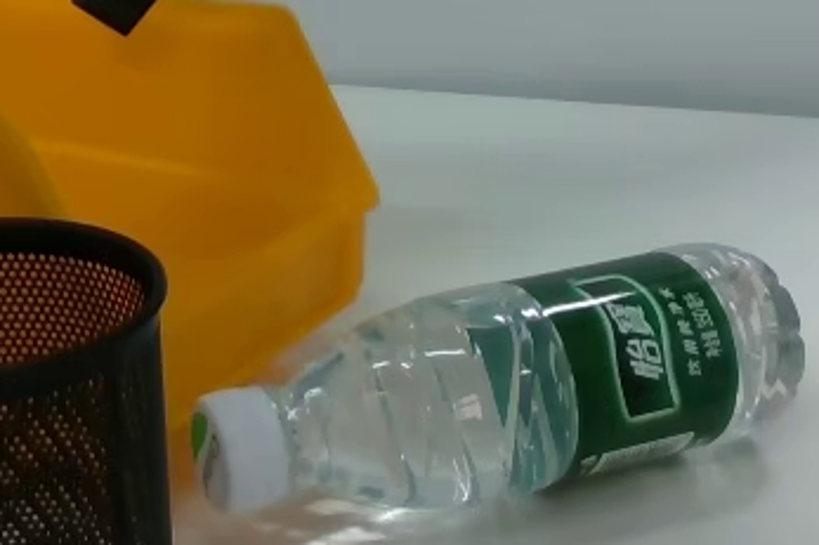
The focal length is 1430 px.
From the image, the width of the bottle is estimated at 5.9 centimetres.
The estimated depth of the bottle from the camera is 39.0 centimetres.
